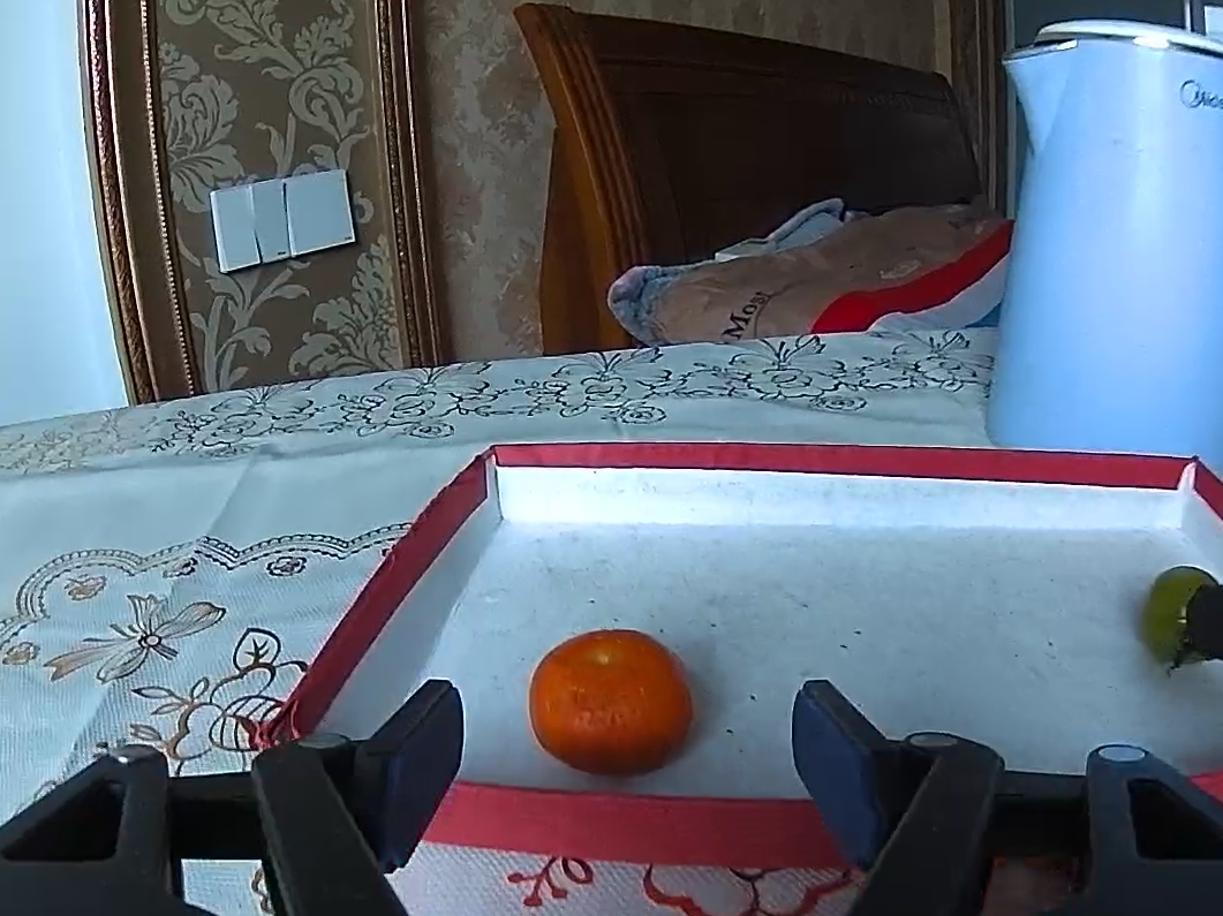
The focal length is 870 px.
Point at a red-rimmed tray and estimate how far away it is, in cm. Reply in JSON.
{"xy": [627, 454], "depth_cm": 35.7}
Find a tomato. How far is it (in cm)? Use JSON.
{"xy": [1169, 611], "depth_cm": 24.4}
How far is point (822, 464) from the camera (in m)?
0.348
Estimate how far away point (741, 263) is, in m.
1.225
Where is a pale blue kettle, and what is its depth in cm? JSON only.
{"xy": [1146, 242], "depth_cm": 34.2}
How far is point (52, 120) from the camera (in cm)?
65.1
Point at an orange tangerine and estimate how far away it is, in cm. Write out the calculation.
Pixel: (611, 702)
Endpoints: (528, 703), (694, 703)
Size in pixels = 694 − 528 = 166 px
Real size ≈ 4.5 cm
Distance from the camera = focal length × real size ÷ size in pixels = 870 × 4.5 ÷ 166 = 23.6 cm
